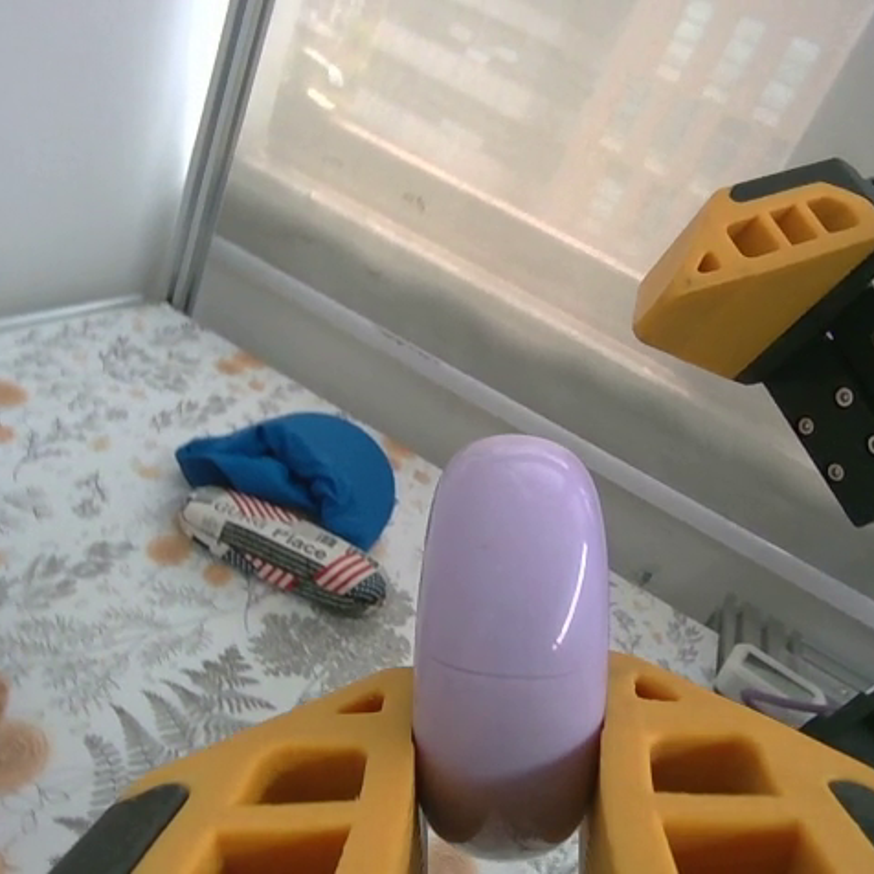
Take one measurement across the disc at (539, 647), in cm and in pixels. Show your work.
Actual size ≈ 2.0 cm
Opposite edges: (414, 647), (608, 647)
Apparent size = 608 − 414 = 194 px
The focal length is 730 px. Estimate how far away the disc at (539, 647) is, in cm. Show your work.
Distance = focal length × actual size / apparent size = 730 × 2.0 / 194 = 7.5 cm
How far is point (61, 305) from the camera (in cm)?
75.4
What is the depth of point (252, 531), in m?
0.515
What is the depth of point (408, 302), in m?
0.847
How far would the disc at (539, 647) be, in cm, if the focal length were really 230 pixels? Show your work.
Distance = focal length × actual size / apparent size = 230 × 2.0 / 194 = 2.4 cm
